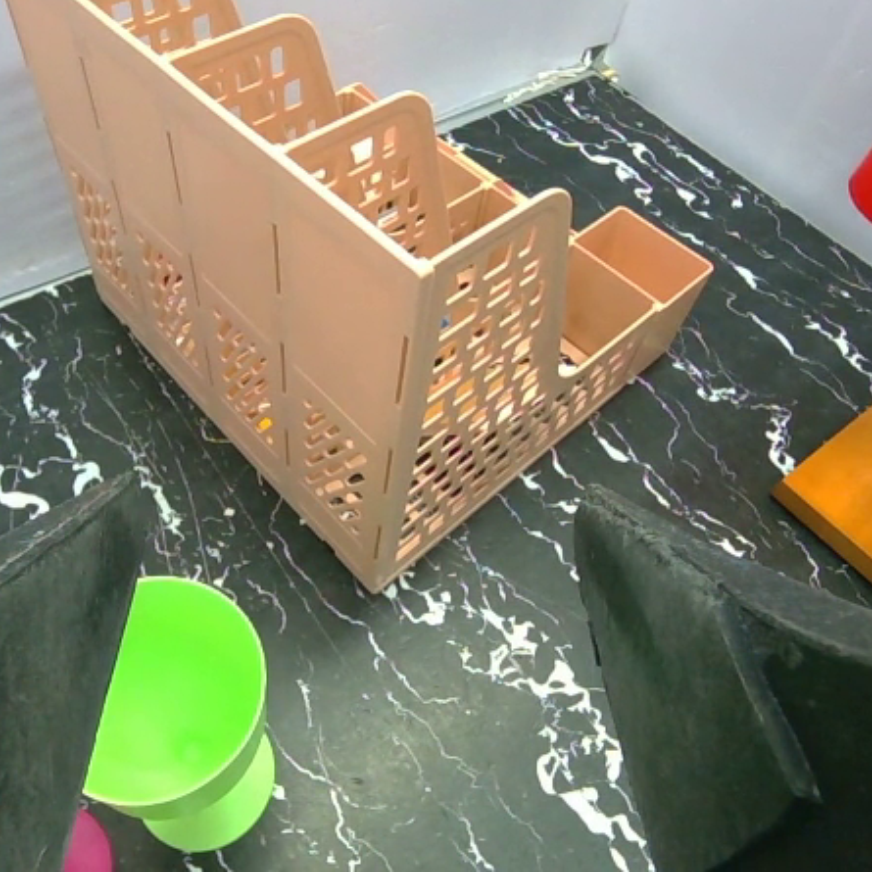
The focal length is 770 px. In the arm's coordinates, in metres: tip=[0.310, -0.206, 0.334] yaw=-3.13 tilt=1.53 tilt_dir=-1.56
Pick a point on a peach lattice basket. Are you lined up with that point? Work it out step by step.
Peach lattice basket: at (392, 324)
Where the gripper would land if lowered straight down: (316, 811)
Gap right in the image ≈ 0.016 m
Gap up in the image ≈ 0.122 m
Image right, in the arm's axes = (cos(yaw), sin(yaw)) = (cos(-3.13), sin(-3.13)) = (-1.000, -0.012)
Image up, in the arm's axes = (-sin(yaw), cos(yaw)) = (0.012, -1.000)
Move = gap right × image right + gap up × image up = 0.016 × (-1.000, -0.012) + 0.122 × (0.012, -1.000) = (-0.015, -0.122) m
Target = tip + move = (0.310, -0.206) + (-0.015, -0.122) = (0.295, -0.328) m
Distance to move = √((-0.015)² + (-0.122)²) = 0.123 m
Lined up (within 0.02 m)? 0.123 ≥ 0.02, so no
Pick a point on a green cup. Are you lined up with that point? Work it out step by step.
Green cup: at (185, 755)
Where the gripper would land if lowered straight down: (316, 811)
Gap right in the image ≈ -0.050 m
Gap up in the image ≈ -0.008 m (as if seen from straight overhead; perspective puts the point's pixel above the landing spot)
Image right, in the arm's axes = (cos(yaw), sin(yaw)) = (cos(-3.13), sin(-3.13)) = (-1.000, -0.012)
Image up, in the arm's axes = (-sin(yaw), cos(yaw)) = (0.012, -1.000)
Move = gap right × image right + gap up × image up = -0.050 × (-1.000, -0.012) + (-0.008) × (0.012, -1.000) = (0.050, 0.009) m
Target = tip + move = (0.310, -0.206) + (0.050, 0.009) = (0.360, -0.197) m
Distance to move = √(0.050² + 0.009²) = 0.051 m
Lined up (within 0.02 m)? 0.051 ≥ 0.02, so no
